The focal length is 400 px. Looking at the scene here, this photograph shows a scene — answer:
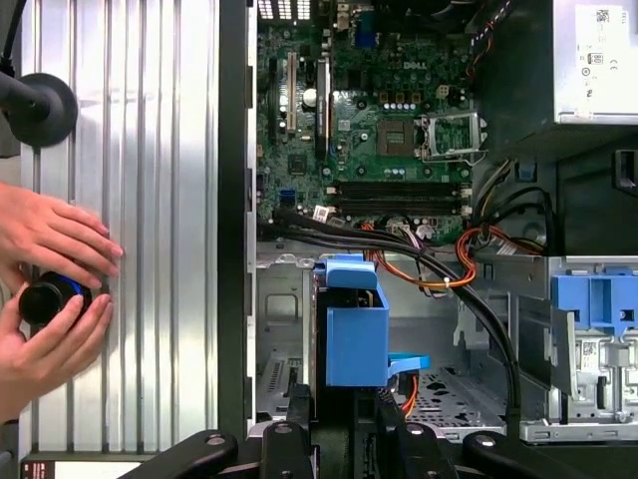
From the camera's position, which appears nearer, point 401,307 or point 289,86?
point 289,86

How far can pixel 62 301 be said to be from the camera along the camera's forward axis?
15.97 inches

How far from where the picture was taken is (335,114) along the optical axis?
442 mm

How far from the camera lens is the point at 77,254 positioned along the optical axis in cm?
42.2

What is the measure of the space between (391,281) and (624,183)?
237 mm

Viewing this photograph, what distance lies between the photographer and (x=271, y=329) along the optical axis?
0.449m

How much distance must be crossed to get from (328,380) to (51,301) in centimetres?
39.2

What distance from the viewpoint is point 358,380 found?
0.416 ft

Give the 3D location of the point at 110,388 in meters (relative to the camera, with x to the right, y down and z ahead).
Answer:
(-0.242, 0.167, 0.452)

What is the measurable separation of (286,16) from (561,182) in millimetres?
361

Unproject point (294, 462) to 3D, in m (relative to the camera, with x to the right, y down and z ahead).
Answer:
(-0.006, 0.051, 0.091)

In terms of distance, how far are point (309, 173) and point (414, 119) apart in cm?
13.3

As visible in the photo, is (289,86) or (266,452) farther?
(289,86)

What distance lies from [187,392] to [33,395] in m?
0.155

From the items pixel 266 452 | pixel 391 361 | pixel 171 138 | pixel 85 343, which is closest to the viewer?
pixel 266 452

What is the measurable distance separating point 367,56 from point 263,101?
0.128m

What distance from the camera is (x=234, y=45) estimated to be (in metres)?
0.283

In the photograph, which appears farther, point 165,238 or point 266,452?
point 165,238

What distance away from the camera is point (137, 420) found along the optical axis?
0.453m

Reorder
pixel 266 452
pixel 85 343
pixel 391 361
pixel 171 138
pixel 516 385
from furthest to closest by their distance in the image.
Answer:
pixel 171 138
pixel 85 343
pixel 516 385
pixel 391 361
pixel 266 452

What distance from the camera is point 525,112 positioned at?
13.60 inches

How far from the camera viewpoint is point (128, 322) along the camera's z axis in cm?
45.2

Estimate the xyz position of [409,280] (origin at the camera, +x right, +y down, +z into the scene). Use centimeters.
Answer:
(8.4, 3.4, 36.8)
